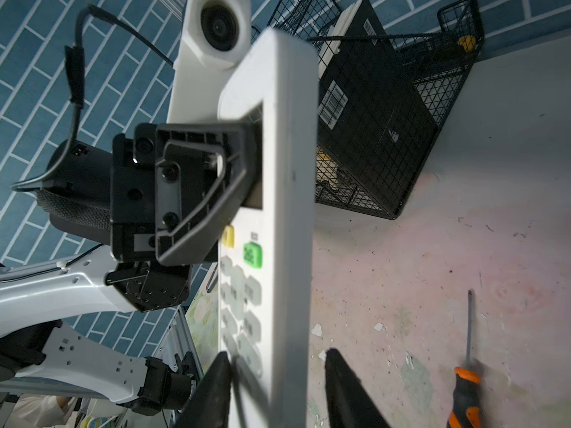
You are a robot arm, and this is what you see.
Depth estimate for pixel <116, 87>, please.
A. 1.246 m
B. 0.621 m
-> B
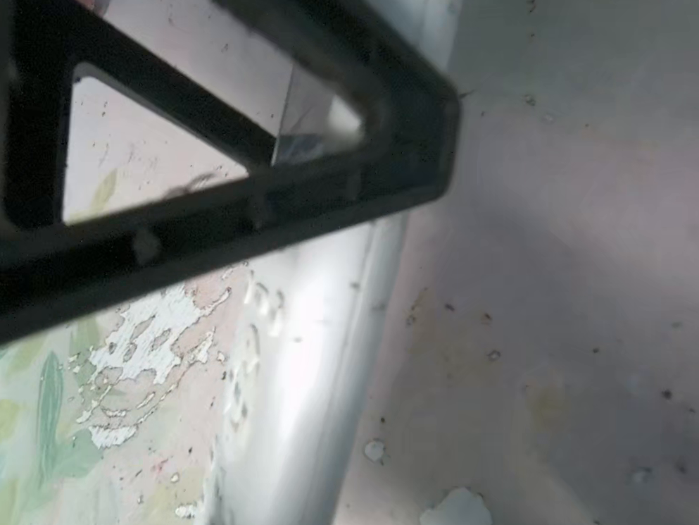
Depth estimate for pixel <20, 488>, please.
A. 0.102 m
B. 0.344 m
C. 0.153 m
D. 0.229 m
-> D
